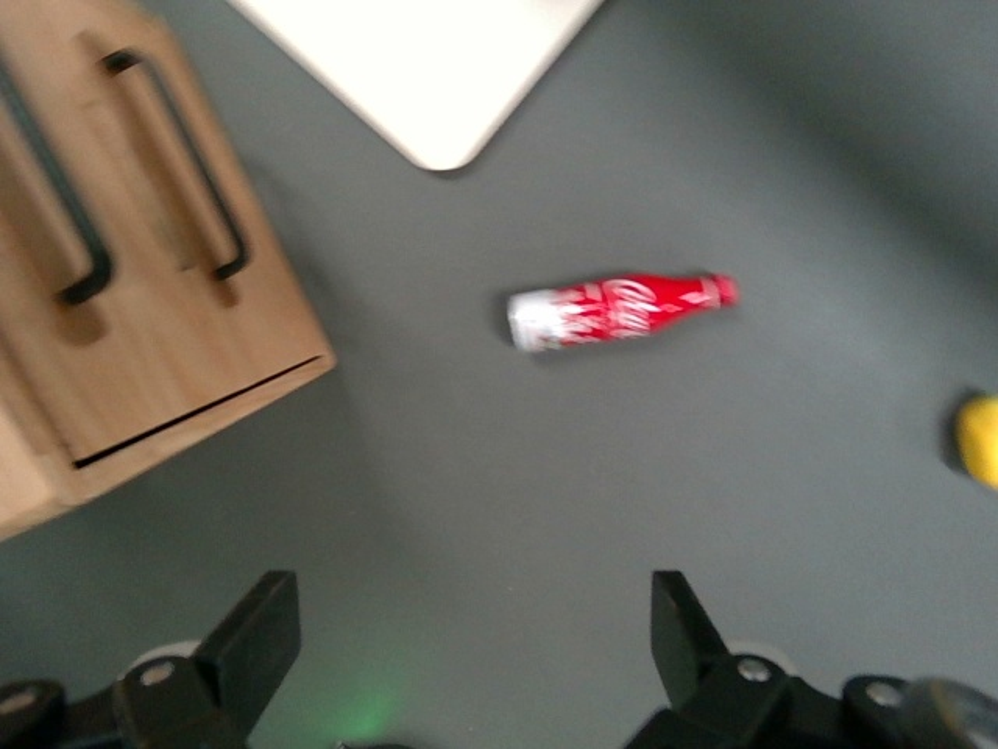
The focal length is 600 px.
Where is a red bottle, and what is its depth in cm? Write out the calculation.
Location: (626, 305)
Opposite edges: (511, 323), (736, 291)
Size in the image = √((736 − 511)² + (323 − 291)²) = 227 px
True size ≈ 19.8 cm
Distance = focal length × true size / size in the image = 600 × 19.8 / 227 = 52.3 cm
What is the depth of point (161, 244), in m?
0.401
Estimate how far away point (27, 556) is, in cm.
67.6
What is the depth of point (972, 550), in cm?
57.8
